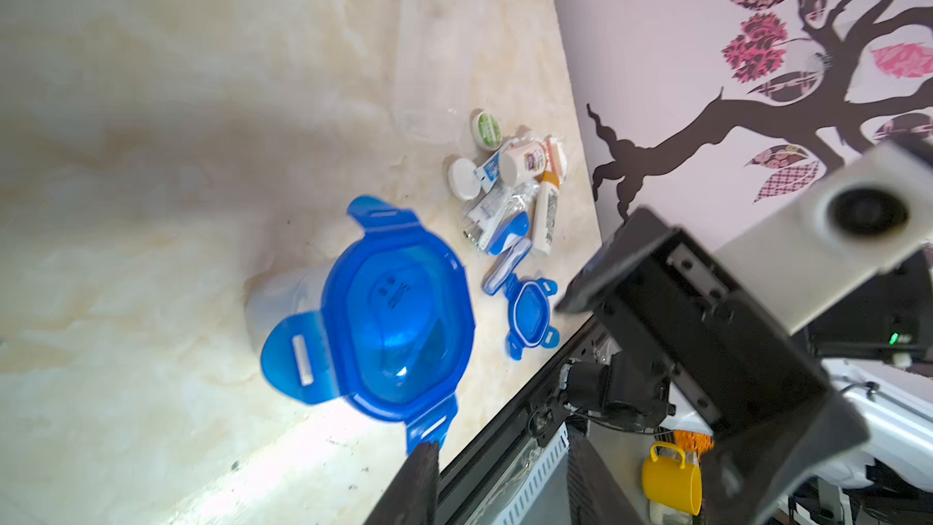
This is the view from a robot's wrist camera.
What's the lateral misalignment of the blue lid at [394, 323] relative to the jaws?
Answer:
left: 0.050 m
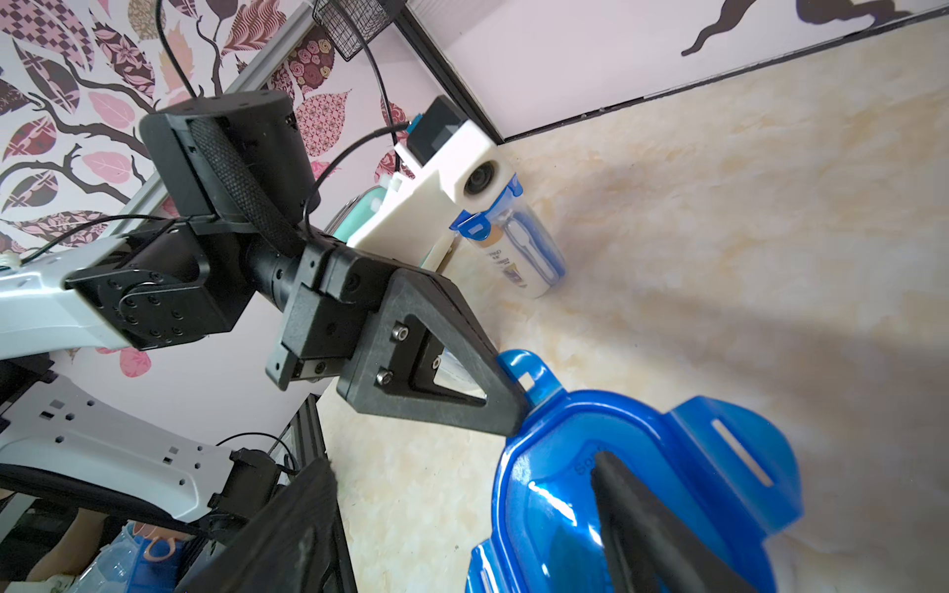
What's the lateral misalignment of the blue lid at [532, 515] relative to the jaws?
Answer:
right: 0.025 m
